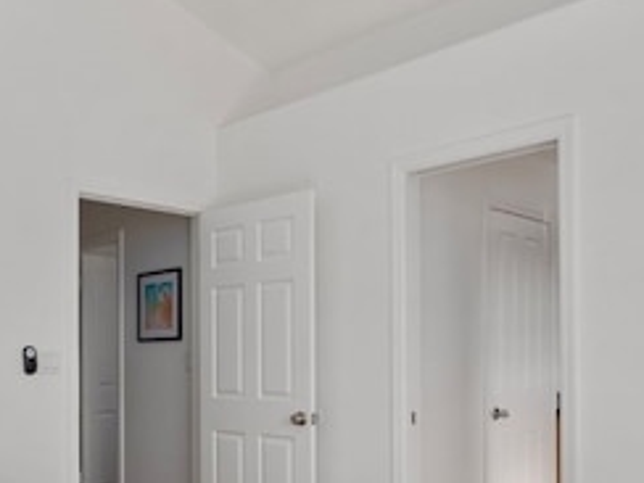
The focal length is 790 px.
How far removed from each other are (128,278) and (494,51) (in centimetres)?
296

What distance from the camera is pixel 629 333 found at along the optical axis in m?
2.95

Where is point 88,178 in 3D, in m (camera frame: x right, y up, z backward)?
(-1.15, 0.30, -3.82)

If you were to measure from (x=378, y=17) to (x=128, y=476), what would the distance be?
10.9 ft

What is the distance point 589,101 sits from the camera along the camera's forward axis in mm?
3178

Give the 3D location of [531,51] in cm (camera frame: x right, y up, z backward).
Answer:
(80, 72, -337)

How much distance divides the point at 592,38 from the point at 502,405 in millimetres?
1985

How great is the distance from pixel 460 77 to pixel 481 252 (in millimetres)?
1050

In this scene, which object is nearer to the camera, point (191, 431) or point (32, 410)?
point (32, 410)

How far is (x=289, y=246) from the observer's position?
3.94 meters

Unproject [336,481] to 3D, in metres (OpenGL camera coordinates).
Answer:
(0.07, -1.17, -3.72)

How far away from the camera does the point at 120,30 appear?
4.02 m

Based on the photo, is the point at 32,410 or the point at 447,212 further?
the point at 447,212

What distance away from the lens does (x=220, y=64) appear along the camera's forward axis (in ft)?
14.6

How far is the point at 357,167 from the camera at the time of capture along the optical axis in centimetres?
387

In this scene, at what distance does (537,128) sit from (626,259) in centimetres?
64

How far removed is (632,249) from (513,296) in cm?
154

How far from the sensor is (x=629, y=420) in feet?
9.49

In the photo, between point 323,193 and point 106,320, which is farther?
point 106,320

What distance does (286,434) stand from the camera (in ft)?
12.6

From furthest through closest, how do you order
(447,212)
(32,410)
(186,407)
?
1. (186,407)
2. (447,212)
3. (32,410)

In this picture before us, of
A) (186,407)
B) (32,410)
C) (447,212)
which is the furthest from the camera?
(186,407)

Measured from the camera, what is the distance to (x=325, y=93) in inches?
159
